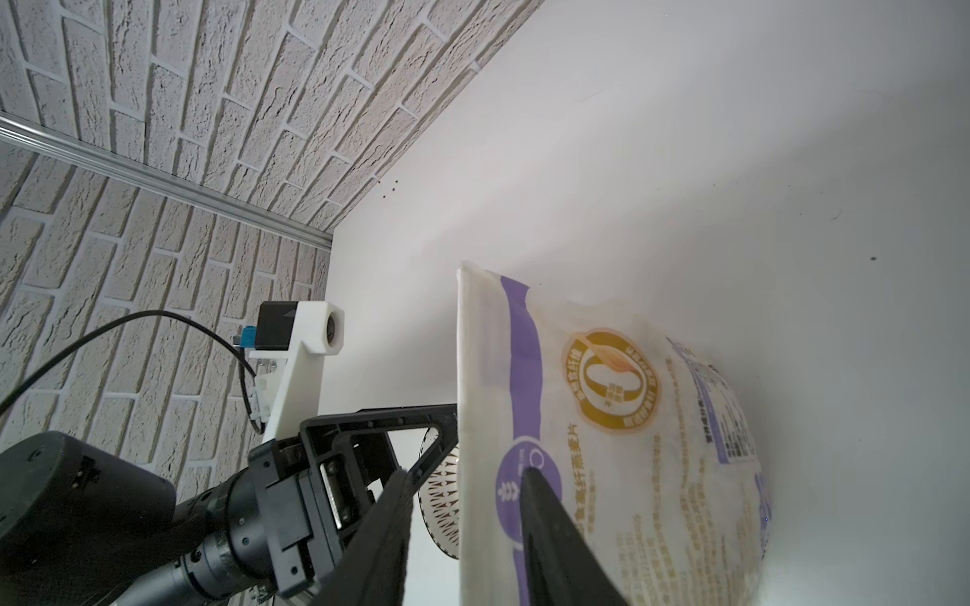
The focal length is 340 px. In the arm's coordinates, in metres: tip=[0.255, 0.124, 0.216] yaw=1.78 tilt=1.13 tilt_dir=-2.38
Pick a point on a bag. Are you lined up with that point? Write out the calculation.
Bag: pixel (587, 400)
Spot straight below the gripper: (507, 490)
Offset right in the picture: about 0.007 m
Offset up in the picture: about 0.028 m
Picture right, in the arm's axes = (cos(yaw), sin(yaw)) = (cos(1.78), sin(1.78)) = (-0.208, 0.978)
Picture up, in the arm's axes = (-sin(yaw), cos(yaw)) = (-0.978, -0.208)
Move = offset right * picture right + offset up * picture up = 0.007 * (-0.208, 0.978) + 0.028 * (-0.978, -0.208) = (-0.029, 0.001) m
Target = tip + move = (0.255, 0.124) + (-0.029, 0.001) = (0.226, 0.125) m
Length of the move = sqrt((-0.029)^2 + 0.001^2) = 0.029 m
Lined up (within 0.02 m)? 0.029 >= 0.02, so no
